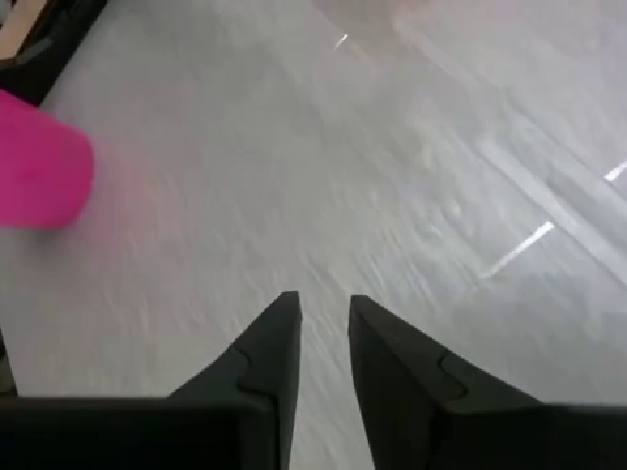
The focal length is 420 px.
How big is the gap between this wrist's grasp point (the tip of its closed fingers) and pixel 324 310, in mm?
170

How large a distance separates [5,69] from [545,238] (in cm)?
52.7

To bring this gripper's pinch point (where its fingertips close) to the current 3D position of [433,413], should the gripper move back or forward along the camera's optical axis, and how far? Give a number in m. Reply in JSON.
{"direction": "back", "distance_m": 0.049}

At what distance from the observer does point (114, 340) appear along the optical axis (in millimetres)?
366

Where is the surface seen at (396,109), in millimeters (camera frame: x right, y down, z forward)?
(52, -80, 272)

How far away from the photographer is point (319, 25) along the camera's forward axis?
0.308m

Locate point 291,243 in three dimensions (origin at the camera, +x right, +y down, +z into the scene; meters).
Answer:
(-0.016, 0.006, 0.295)

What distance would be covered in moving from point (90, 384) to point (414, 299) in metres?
0.306

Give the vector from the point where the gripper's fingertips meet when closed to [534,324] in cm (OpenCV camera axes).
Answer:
(10.9, 2.7, 11.2)

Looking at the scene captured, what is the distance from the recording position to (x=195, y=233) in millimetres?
339

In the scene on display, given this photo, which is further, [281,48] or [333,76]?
[281,48]

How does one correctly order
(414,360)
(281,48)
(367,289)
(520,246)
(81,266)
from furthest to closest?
1. (81,266)
2. (281,48)
3. (367,289)
4. (520,246)
5. (414,360)

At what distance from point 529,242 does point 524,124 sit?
64 millimetres

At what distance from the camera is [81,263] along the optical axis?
1.323 ft

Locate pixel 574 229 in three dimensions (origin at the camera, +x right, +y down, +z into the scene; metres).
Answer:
(0.130, -0.003, 0.219)

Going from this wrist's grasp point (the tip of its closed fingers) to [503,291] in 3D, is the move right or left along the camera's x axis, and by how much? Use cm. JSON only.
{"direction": "right", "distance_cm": 9.7}

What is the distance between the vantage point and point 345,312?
27.0cm

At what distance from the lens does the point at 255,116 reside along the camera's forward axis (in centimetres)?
32.5

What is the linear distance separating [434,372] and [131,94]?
419 millimetres

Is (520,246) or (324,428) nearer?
(520,246)

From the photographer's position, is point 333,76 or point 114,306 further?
point 114,306

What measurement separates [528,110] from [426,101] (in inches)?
2.23

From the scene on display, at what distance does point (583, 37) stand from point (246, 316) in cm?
26.1

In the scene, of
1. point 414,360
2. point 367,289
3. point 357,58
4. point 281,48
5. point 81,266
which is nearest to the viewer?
point 414,360

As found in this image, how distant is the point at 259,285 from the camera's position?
0.303 metres

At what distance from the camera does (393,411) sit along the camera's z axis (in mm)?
76

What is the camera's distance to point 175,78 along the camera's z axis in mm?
374
